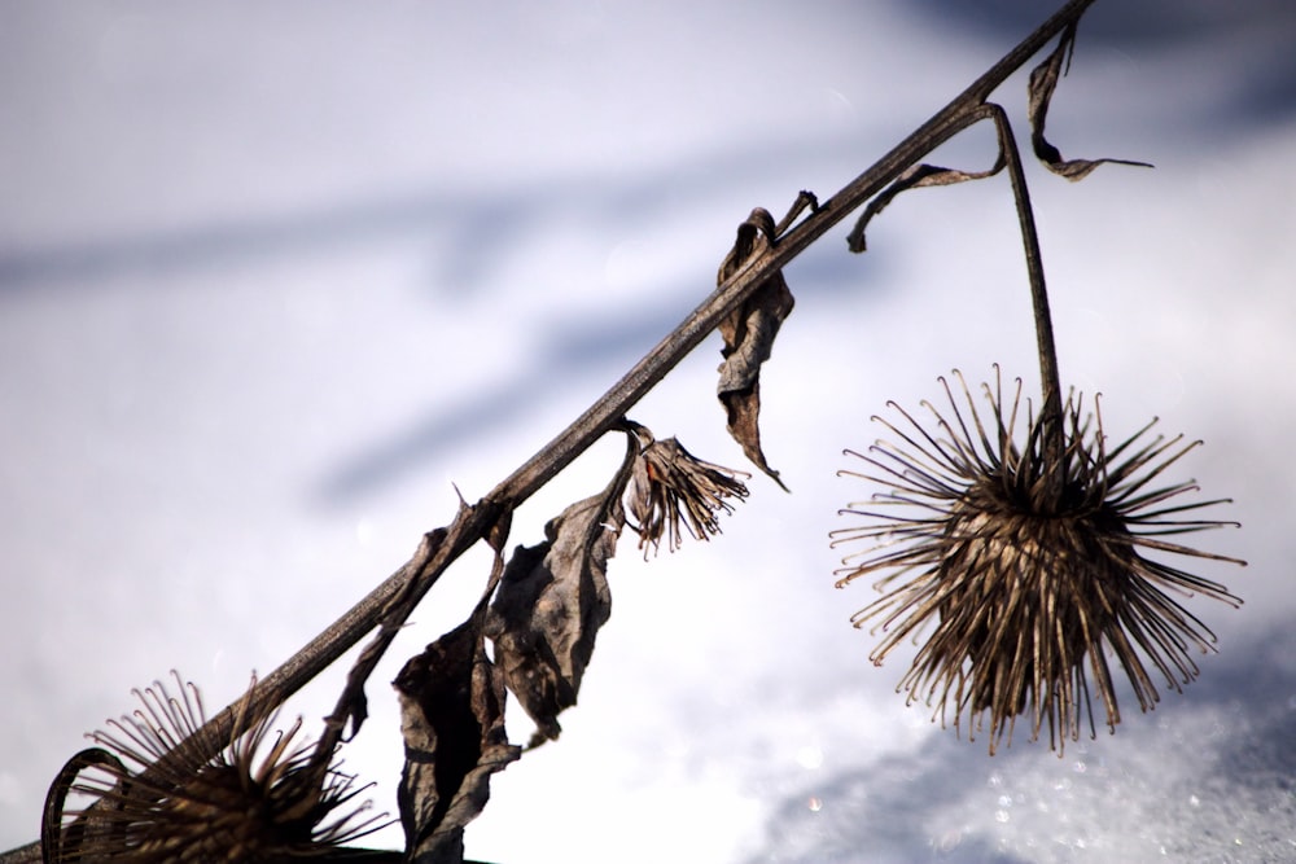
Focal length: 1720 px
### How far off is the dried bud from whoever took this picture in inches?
5.6 inches

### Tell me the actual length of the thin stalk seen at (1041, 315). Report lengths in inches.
1.2 inches

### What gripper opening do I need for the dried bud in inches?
0.4 inches

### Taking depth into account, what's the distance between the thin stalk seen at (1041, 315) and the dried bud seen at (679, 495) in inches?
1.3 inches

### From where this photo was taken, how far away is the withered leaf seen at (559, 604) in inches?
5.4 inches

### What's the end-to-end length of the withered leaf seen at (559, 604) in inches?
1.0 inches

